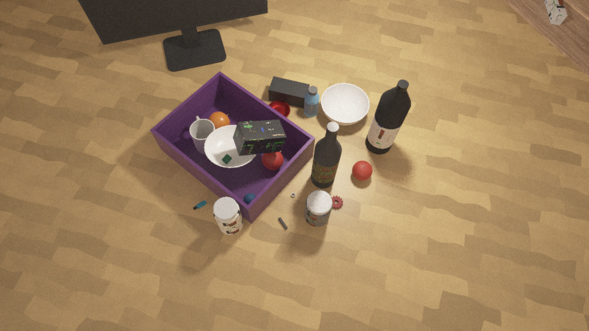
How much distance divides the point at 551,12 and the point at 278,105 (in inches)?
46.79

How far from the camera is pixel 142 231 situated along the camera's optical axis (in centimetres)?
114.6

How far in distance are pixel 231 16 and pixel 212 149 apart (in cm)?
52.3

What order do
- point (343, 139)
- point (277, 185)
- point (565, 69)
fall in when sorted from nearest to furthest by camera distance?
point (277, 185), point (343, 139), point (565, 69)

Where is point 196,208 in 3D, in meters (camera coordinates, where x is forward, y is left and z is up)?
(1.174, 0.298, -0.131)

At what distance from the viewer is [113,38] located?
1.315 meters

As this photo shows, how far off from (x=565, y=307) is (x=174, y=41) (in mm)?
1543

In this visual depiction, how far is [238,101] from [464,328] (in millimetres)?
966

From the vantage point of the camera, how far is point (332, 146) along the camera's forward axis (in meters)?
1.025

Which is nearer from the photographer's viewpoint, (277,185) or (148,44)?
(277,185)

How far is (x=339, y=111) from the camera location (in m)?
1.354

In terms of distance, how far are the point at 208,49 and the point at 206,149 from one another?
1.649 feet

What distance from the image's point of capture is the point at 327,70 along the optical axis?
1.441 meters

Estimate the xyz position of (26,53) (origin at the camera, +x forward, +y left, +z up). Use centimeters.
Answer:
(144.8, 100.3, 42.0)

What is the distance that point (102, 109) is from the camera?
4.399ft

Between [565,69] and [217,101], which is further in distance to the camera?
[565,69]

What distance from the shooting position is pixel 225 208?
3.419 ft

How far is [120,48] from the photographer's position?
146.9 centimetres

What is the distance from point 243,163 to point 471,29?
1096 millimetres

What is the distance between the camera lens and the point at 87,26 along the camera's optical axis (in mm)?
1516

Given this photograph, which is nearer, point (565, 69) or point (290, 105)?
point (290, 105)

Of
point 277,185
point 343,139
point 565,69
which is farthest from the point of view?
point 565,69

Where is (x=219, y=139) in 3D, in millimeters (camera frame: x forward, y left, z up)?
(1205, 232, 81)
